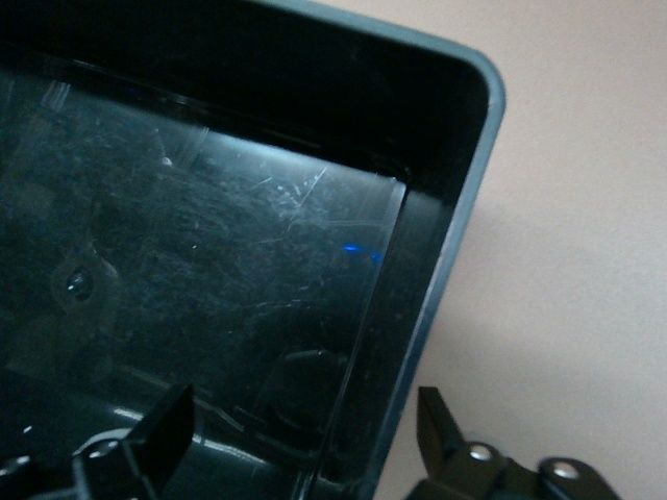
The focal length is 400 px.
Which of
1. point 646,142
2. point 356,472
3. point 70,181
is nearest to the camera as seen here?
point 356,472

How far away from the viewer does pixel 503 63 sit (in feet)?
0.634

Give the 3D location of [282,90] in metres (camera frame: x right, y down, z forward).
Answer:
(-0.021, -0.065, 0.161)

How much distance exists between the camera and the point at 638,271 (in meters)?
0.191

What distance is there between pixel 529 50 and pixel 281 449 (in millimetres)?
233

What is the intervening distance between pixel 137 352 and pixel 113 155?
10.4 cm

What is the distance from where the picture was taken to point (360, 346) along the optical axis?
0.651 ft

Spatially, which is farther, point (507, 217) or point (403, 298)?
point (507, 217)

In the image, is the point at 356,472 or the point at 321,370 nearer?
the point at 356,472

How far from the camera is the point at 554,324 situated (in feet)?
0.636

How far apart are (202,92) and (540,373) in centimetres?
21.3

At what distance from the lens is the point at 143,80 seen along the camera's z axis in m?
0.203

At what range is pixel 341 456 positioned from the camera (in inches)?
6.27

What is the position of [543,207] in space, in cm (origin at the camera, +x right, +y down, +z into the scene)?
(10.0, -2.1, 19.3)

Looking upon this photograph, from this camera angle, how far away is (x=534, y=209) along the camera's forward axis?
0.635 feet

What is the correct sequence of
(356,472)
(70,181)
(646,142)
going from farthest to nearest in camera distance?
(70,181), (646,142), (356,472)

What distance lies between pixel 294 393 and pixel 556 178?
167mm

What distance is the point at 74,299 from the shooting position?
211mm

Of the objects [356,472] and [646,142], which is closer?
[356,472]

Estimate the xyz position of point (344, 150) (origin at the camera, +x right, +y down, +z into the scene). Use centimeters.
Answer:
(0.4, -5.0, 20.0)

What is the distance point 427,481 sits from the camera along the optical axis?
3.54 inches

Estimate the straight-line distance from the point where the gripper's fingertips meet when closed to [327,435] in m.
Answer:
0.050

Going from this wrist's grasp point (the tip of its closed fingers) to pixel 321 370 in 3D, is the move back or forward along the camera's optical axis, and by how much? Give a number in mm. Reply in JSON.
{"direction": "forward", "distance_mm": 40}

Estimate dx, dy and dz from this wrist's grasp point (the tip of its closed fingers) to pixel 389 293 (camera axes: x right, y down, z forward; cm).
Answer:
(3.3, -4.2, 0.4)

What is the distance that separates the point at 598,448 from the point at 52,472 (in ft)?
0.735

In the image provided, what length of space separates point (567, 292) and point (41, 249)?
270 mm

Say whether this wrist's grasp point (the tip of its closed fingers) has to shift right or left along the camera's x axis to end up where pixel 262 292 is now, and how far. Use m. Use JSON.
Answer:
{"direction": "left", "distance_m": 0.027}
